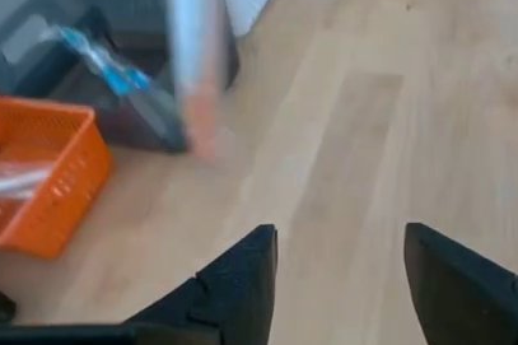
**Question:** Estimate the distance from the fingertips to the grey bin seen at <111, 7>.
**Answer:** roughly 0.408 m

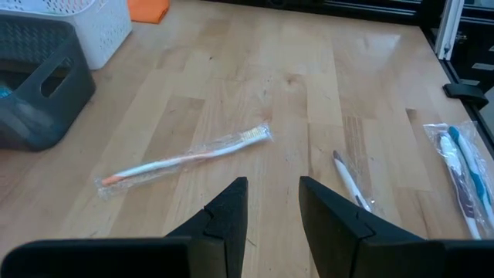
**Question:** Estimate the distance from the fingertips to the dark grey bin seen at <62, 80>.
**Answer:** roughly 0.297 m

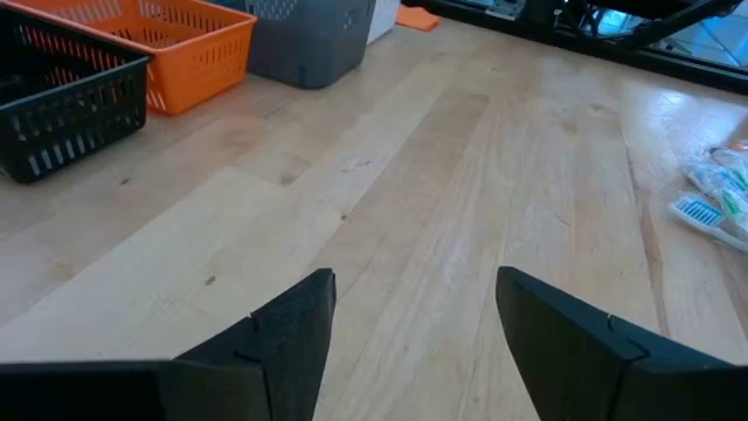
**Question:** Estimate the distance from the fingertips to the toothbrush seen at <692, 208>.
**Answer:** roughly 0.272 m

